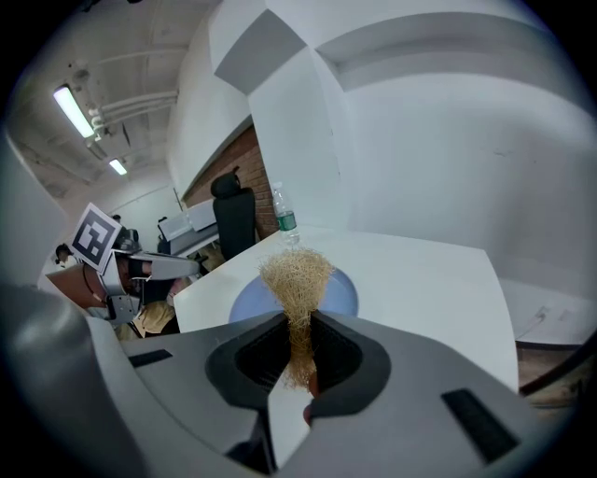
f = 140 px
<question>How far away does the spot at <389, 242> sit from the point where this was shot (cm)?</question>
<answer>38.4</answer>
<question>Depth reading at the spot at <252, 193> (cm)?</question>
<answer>76.8</answer>
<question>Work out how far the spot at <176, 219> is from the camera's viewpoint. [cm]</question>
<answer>136.0</answer>
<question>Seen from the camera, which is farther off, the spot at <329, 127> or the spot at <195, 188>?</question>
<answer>spot at <195, 188></answer>
